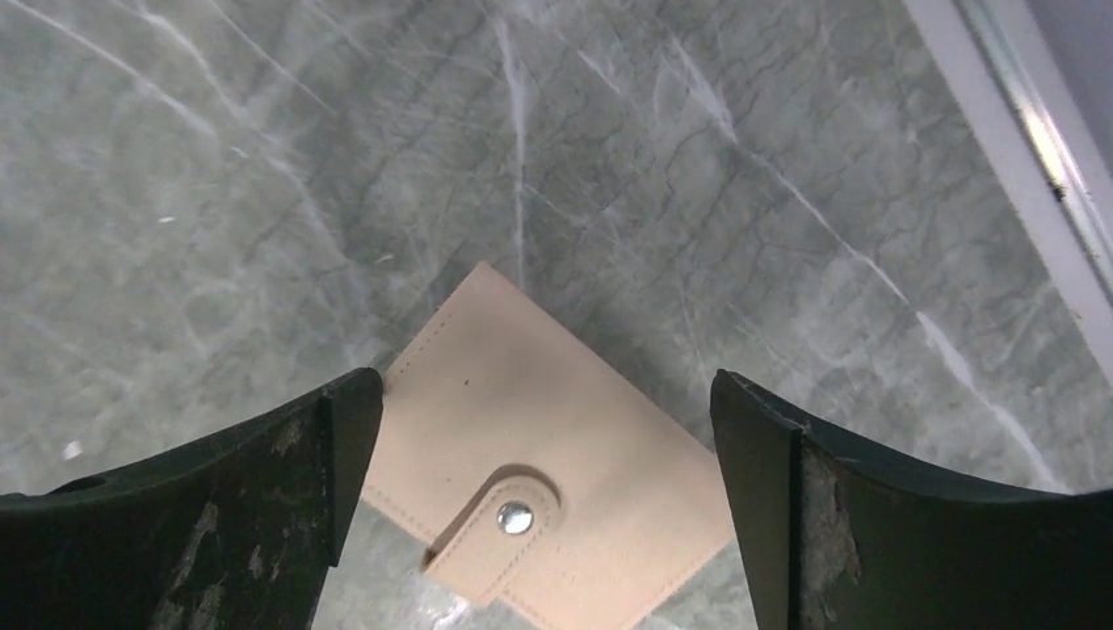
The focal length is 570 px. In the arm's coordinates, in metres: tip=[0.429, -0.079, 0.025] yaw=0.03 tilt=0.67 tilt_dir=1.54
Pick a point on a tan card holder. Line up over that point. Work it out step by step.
Tan card holder: at (550, 484)
Where the gripper would land: (544, 383)
Error right in the picture: about 0.001 m
Error up in the picture: about -0.029 m
Picture right, in the arm's axes = (cos(yaw), sin(yaw)) = (cos(0.03), sin(0.03)) = (1.000, 0.030)
Picture up, in the arm's axes = (-sin(yaw), cos(yaw)) = (-0.030, 1.000)
Move = error right * picture right + error up * picture up = 0.001 * (1.000, 0.030) + (-0.029) * (-0.030, 1.000) = (0.002, -0.029) m
Goal = tip + move = (0.429, -0.079) + (0.002, -0.029) = (0.431, -0.108) m
Length of the move = sqrt(0.002^2 + (-0.029)^2) = 0.029 m
Already lined up (within 0.02 m)? 0.029 >= 0.02, so no
